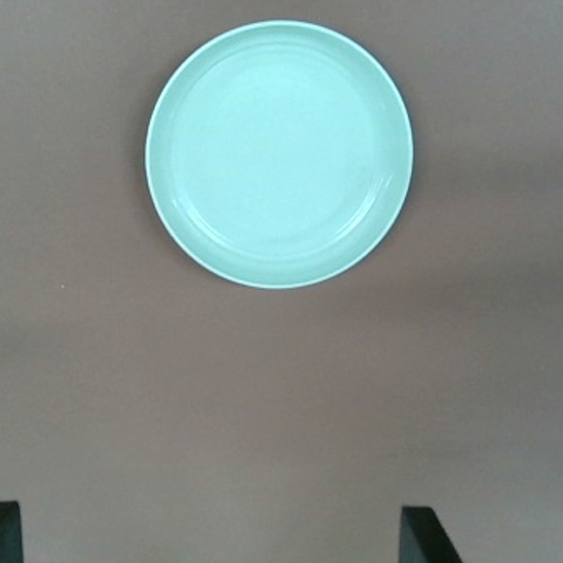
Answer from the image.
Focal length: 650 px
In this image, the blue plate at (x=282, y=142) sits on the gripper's right.
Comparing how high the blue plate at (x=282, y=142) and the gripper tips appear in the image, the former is higher.
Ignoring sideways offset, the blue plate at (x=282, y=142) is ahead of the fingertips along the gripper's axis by 14 in.
